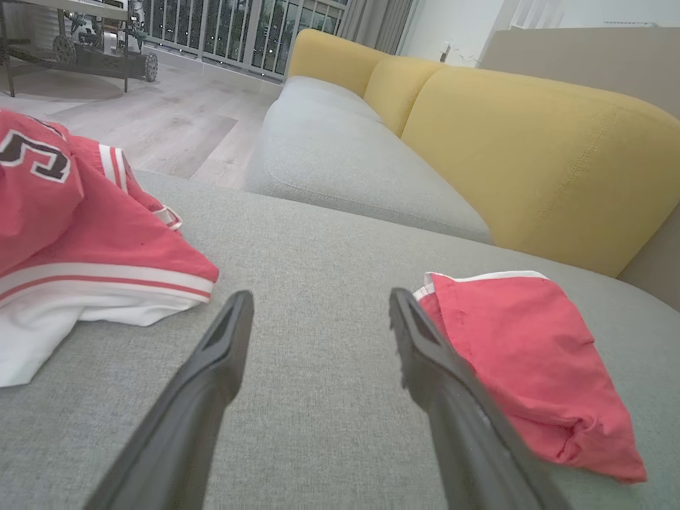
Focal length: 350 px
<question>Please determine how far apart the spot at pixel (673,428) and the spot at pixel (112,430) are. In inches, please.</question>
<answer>I get 18.4 in.</answer>
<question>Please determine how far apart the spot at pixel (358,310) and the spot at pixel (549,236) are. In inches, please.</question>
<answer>I get 25.6 in.</answer>
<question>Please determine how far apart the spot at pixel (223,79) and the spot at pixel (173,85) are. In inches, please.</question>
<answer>I get 37.8 in.</answer>
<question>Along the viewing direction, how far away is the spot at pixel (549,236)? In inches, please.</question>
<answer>I'd say 30.7 in.</answer>
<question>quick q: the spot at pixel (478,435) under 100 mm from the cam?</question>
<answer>yes</answer>
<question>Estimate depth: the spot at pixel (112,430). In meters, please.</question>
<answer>It's about 0.174 m away.</answer>
